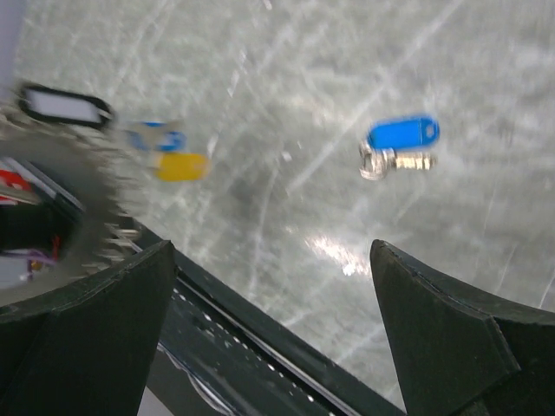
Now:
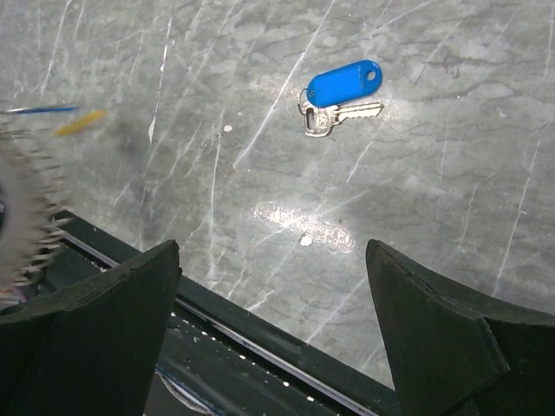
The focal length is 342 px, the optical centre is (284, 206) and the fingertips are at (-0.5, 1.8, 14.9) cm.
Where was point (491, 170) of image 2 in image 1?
[532, 232]
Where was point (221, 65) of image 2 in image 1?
[288, 99]
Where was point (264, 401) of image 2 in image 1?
[286, 412]
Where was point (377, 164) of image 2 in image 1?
[425, 210]
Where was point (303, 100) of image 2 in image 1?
[363, 145]
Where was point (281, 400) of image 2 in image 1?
[303, 413]
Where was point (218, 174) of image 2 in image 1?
[271, 197]
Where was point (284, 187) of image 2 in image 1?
[333, 218]
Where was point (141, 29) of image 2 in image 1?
[216, 55]
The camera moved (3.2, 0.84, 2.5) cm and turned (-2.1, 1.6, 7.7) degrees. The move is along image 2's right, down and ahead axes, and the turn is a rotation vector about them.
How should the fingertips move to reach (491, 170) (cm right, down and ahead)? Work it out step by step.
Same point in image 1: (532, 232)
Lens distortion: small
With the camera's turn undone = (532, 232) rotated by (2.1, -1.6, -7.7) degrees = (518, 187)
Parallax in x = 518 - 491 = 27 px
Pixels from centre = 518 - 284 = 234 px
Depth = (focal length * move right - pixels from centre * move ahead) / parallax = (342 * 3.2 - 234 * 2.5) / 27 = (1094.4 - 585) / 27 = 509.4 / 27 = 18.9 cm
Right of the camera ~ 11.6 cm
Down from the camera ~ -2.0 cm
From the fingertips = (right, down, depth) - fingertips = (11.6, -2.0, 18.9) - (-0.5, 1.8, 14.9) = (12.1, -3.8, 4.0) cm
Between the fingers? no
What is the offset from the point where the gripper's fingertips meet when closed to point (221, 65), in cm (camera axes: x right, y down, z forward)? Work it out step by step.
Same point in image 1: (288, 99)
Lens distortion: small
With the camera's turn undone = (288, 99) rotated by (2.1, -1.6, -7.7) degrees = (263, 86)
Parallax in x = 263 - 221 = 42 px
Pixels from centre = 263 - 284 = -21 px
Depth = (focal length * move right - pixels from centre * move ahead) / parallax = (342 * 3.2 - (-21) * 2.5) / 42 = (1094.4 - (-52.5)) / 42 = 1146.9 / 42 = 27.3 cm
Right of the camera = (x - centre x) * depth / focal length = (221 - 284) * 27.3 / 342 = -5.0 cm
Down from the camera = (y - centre y) * depth / focal length = (65 - 206) * 27.3 / 342 = -11.3 cm
From the fingertips = (right, down, depth) - fingertips = (-5.0, -11.3, 27.3) - (-0.5, 1.8, 14.9) = (-4.5, -13.1, 12.4) cm
Between the fingers? no
